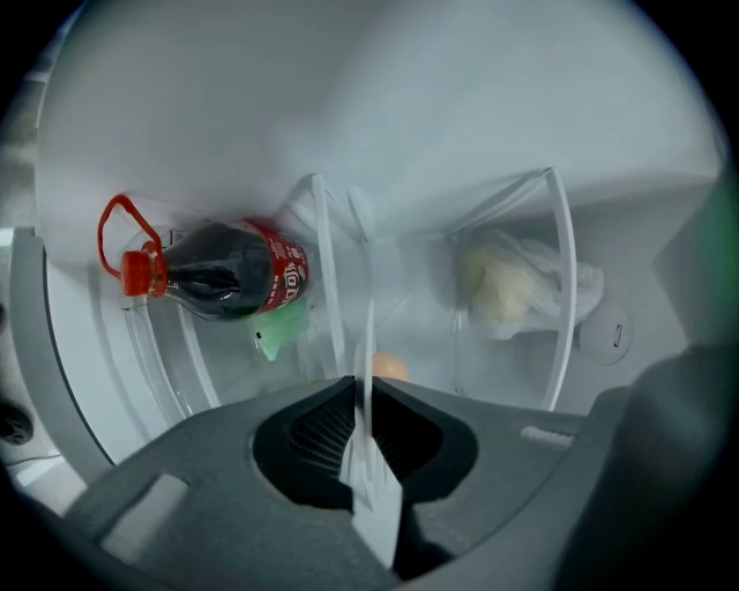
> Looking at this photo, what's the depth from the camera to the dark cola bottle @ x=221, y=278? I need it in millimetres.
120
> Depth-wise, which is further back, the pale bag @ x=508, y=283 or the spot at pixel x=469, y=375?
spot at pixel x=469, y=375
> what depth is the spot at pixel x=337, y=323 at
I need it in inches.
4.9
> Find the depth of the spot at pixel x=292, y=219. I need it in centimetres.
19.0
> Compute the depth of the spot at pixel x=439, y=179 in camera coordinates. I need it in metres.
0.136
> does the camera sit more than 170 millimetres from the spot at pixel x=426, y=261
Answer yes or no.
Yes.
